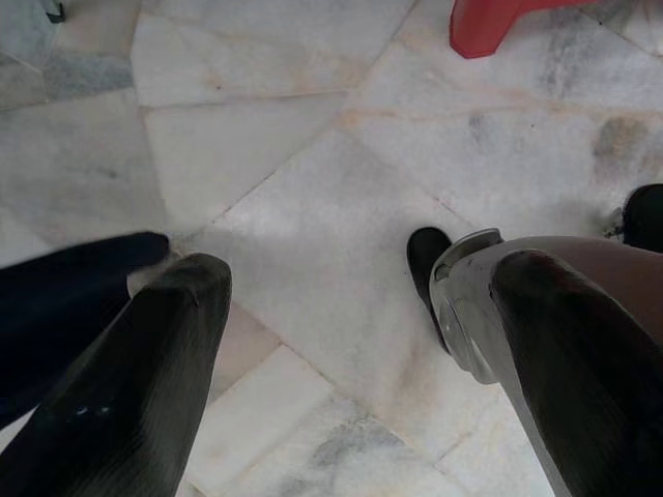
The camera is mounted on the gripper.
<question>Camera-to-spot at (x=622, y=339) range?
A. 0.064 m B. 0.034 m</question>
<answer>A</answer>
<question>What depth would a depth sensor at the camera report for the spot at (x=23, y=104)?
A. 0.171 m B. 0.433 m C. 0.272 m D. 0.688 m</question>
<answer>D</answer>
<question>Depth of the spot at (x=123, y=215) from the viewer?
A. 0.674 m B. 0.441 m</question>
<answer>A</answer>
